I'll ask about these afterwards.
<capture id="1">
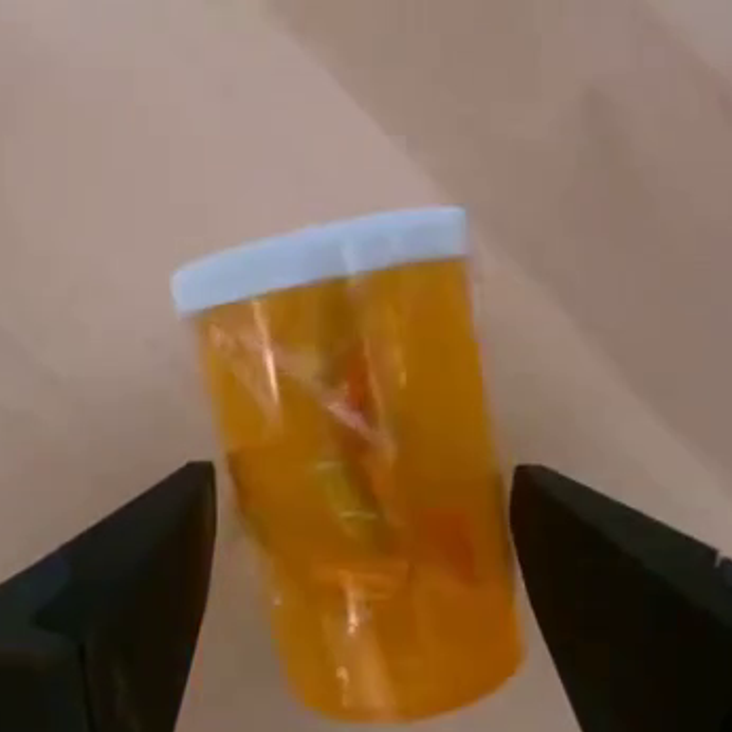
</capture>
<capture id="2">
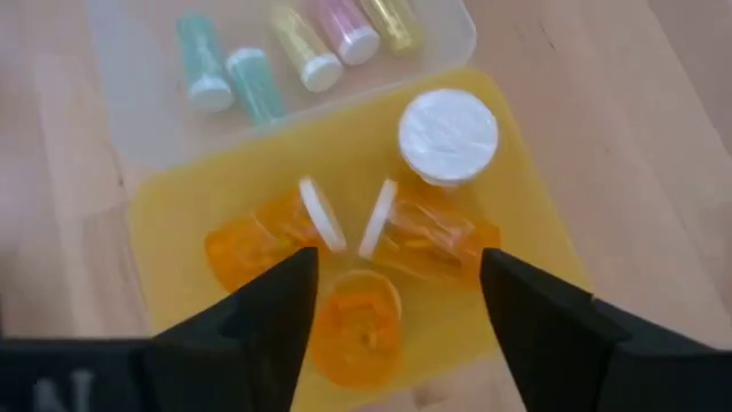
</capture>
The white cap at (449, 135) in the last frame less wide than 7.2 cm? yes
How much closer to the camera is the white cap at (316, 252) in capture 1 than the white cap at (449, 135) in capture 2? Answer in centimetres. 8.3 cm
